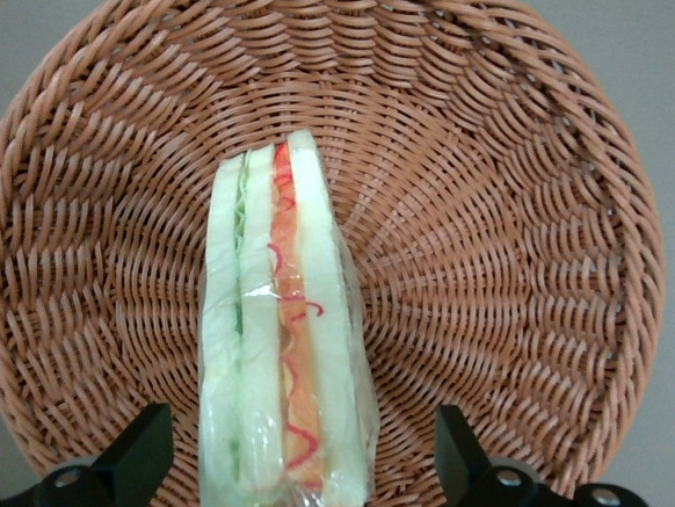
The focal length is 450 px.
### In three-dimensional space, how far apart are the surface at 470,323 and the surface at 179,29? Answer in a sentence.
A string stretched from the surface at 470,323 to the surface at 179,29 would measure 18.8 cm.

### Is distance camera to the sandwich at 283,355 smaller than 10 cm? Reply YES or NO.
NO

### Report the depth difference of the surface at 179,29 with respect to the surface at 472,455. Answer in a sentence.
From the camera, the surface at 179,29 is more distant than the surface at 472,455 by 7.0 cm.

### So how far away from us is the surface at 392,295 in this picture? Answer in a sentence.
The camera is separated from the surface at 392,295 by 23.0 cm.

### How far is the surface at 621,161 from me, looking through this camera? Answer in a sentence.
From the lens, the surface at 621,161 is about 17.4 cm away.

